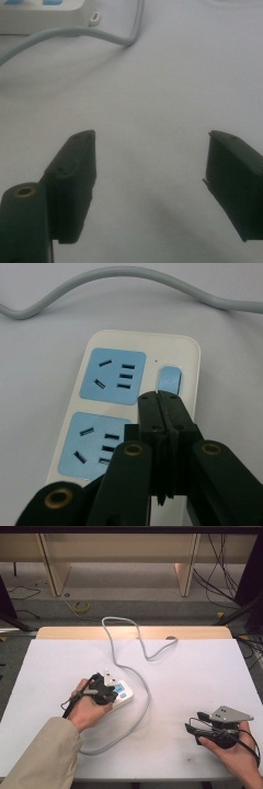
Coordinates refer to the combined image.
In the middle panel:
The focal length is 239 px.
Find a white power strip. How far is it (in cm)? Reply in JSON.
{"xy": [125, 407], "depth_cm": 13.2}
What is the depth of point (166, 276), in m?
0.181
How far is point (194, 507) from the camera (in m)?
0.073
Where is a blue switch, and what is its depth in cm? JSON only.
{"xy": [170, 378], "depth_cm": 13.6}
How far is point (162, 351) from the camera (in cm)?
14.4
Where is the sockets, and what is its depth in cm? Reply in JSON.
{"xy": [113, 376], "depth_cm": 14.0}
